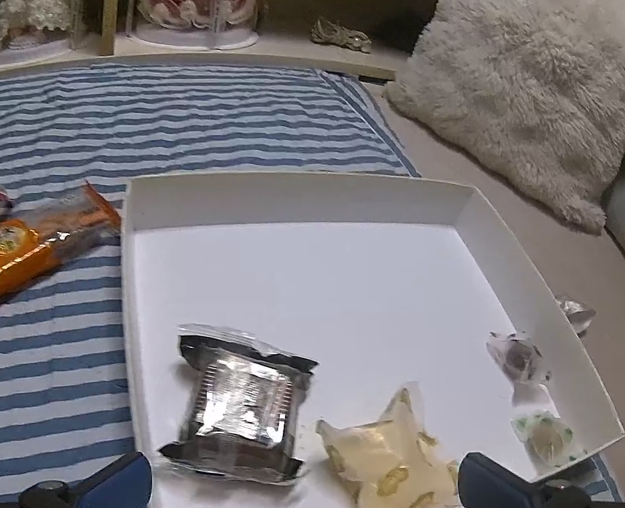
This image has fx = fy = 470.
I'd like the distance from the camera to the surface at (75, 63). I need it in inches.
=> It's roughly 20.2 in from the lens.
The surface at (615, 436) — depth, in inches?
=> The surface at (615, 436) sits about 10.5 in away.
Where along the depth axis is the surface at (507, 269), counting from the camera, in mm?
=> Around 396 mm.
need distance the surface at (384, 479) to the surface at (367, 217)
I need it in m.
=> About 0.251 m apart.
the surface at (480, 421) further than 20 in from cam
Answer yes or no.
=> No
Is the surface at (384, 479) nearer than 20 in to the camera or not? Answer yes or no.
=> Yes
